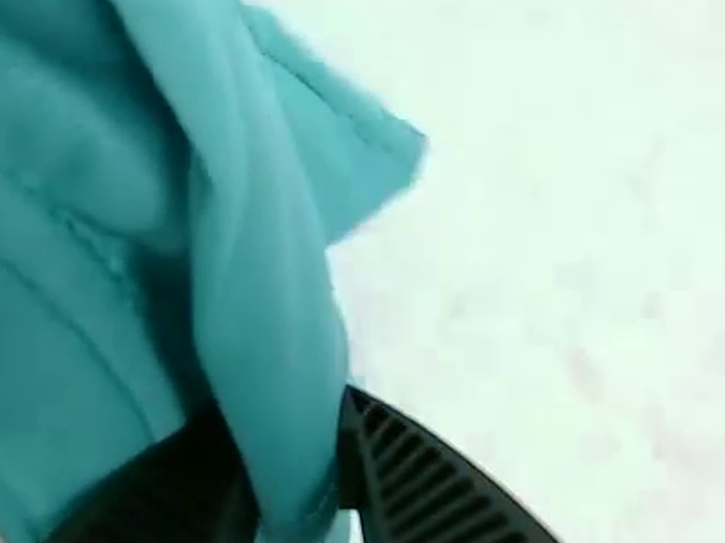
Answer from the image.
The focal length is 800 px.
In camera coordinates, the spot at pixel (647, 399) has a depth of twenty-two centimetres.
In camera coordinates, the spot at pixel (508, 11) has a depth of twenty centimetres.
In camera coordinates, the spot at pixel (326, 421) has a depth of twelve centimetres.
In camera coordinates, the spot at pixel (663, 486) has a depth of twenty-three centimetres.
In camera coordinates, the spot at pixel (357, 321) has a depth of twenty-two centimetres.
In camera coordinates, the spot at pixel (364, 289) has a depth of twenty-one centimetres.
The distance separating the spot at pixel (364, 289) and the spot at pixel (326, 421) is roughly nine centimetres.
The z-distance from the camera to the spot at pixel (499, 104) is twenty centimetres.
